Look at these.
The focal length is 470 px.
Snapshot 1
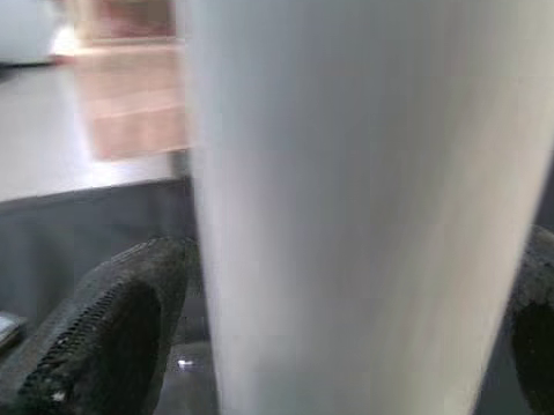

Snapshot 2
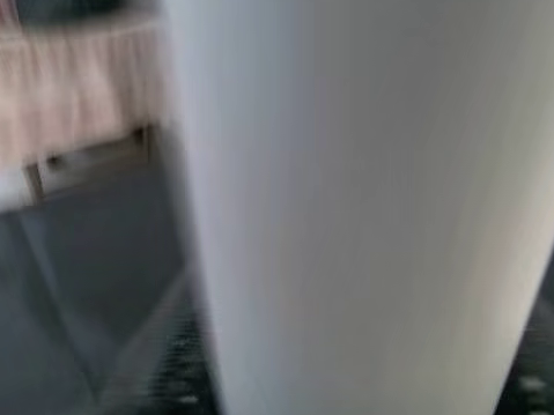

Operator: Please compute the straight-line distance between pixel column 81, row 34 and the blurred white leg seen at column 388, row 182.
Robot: ~0.968 m
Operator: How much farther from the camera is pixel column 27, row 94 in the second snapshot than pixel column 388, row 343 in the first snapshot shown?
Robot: 0.807 m
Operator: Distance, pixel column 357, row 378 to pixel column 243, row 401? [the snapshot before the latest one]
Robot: ~0.023 m
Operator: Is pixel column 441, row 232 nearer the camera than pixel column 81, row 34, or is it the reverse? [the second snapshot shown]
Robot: Pixel column 441, row 232
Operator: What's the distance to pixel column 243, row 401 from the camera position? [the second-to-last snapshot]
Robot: ~0.080 m
